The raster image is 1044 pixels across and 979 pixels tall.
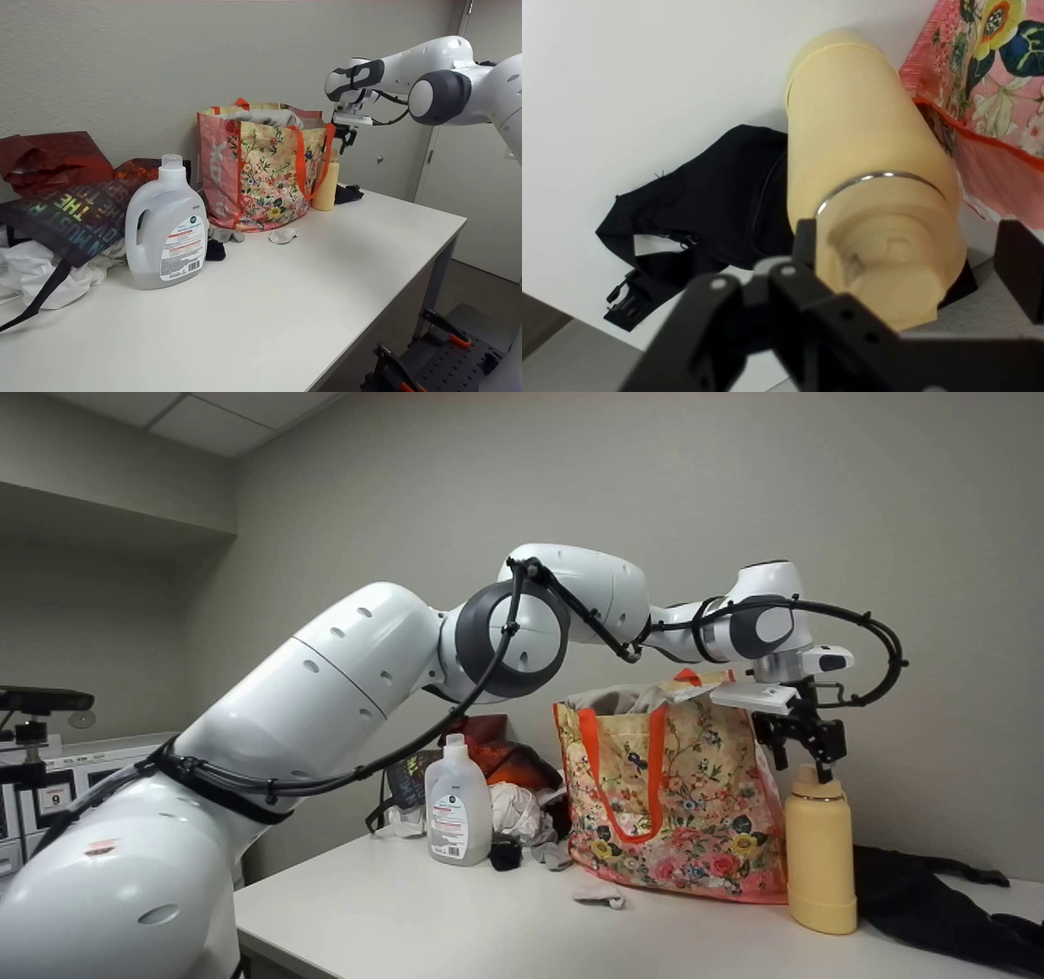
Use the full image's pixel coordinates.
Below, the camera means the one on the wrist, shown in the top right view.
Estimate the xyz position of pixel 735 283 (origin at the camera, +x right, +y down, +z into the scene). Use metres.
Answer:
(-0.013, 0.024, 0.116)

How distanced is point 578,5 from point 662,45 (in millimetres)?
63

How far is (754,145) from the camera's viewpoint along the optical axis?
14.74 inches

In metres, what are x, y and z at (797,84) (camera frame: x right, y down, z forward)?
(0.011, -0.082, 0.309)

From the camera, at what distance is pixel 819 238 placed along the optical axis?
180mm

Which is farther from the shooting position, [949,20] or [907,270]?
[949,20]

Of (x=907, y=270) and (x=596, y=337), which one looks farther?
(x=596, y=337)

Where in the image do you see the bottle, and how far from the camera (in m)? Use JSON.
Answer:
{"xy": [860, 118], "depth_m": 0.207}

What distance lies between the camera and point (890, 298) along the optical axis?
6.26 inches

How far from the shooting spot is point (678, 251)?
0.473 m

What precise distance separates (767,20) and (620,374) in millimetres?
1044

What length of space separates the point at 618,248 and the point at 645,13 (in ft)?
0.750

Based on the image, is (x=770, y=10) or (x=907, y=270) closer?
(x=907, y=270)

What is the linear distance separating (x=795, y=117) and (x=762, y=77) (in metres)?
0.119

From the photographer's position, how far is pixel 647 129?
1.307 feet

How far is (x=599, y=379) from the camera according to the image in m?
1.194

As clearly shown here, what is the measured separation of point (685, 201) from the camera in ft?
1.308

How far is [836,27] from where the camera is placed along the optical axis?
344 mm
